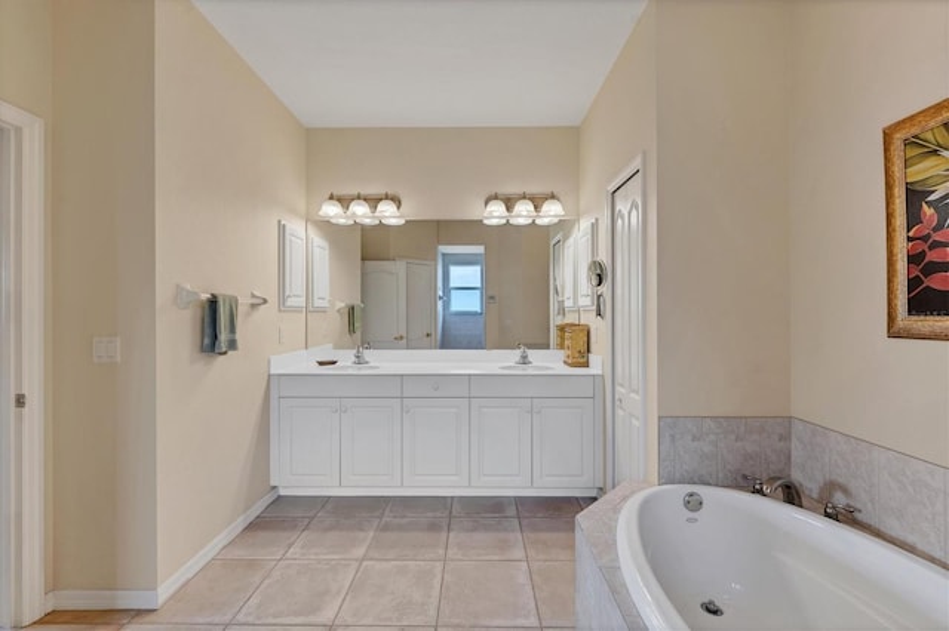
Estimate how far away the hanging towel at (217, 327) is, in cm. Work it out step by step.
Edges: (220, 294), (219, 355)
Physical size ≈ 29.5 cm
Size in the image = √((220 - 219)² + (355 - 294)²) = 61 px
Focal length ≈ 470 px
Depth = focal length × physical size / size in the image = 470 × 29.5 / 61 = 227.3 cm
